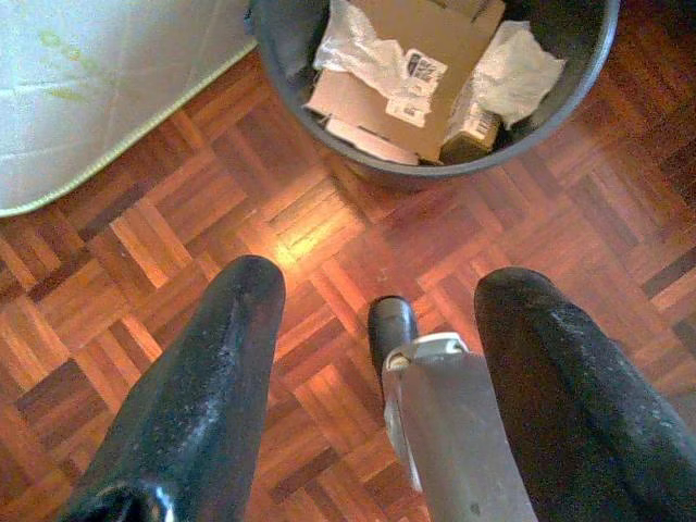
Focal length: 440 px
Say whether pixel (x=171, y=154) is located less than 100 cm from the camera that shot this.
yes
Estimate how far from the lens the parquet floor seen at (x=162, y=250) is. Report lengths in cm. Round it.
63
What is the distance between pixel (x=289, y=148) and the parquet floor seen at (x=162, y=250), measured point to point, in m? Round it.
0.23
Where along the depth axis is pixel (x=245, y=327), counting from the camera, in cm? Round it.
7
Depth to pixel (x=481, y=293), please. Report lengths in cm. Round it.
10
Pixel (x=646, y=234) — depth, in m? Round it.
0.62
